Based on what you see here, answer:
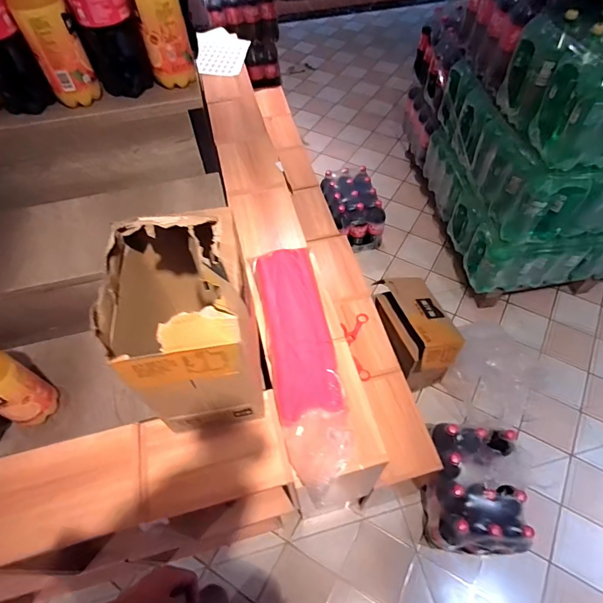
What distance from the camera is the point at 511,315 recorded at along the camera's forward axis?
5.936 feet

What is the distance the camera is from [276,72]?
7.447 feet

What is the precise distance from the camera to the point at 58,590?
1358 mm

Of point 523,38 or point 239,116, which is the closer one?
point 523,38

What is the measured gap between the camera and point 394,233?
2.112 meters

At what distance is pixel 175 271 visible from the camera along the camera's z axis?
89.9 cm

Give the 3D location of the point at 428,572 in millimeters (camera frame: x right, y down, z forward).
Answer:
(404, 860, 1292)

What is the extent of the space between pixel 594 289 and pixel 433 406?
39.97 inches

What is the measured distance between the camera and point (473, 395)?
1.577 m

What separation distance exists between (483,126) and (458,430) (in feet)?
3.629

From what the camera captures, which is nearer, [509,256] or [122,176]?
[122,176]

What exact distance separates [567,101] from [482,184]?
0.491 metres

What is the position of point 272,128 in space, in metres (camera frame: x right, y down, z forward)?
(-0.149, -0.880, 2.017)

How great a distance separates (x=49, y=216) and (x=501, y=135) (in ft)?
4.821

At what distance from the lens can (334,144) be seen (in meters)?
2.589

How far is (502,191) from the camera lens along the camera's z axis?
4.649 feet

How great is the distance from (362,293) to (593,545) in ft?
3.685

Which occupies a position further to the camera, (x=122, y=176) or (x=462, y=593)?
(x=462, y=593)

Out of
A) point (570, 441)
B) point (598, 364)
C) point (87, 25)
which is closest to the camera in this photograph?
point (87, 25)

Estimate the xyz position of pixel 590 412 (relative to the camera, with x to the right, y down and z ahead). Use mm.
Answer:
(1134, 434, 1558)

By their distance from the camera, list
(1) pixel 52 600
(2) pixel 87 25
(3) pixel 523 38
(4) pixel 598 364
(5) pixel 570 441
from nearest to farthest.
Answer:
(2) pixel 87 25
(3) pixel 523 38
(1) pixel 52 600
(5) pixel 570 441
(4) pixel 598 364

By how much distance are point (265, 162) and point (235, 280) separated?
33.19 inches

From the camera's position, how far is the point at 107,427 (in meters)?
0.905
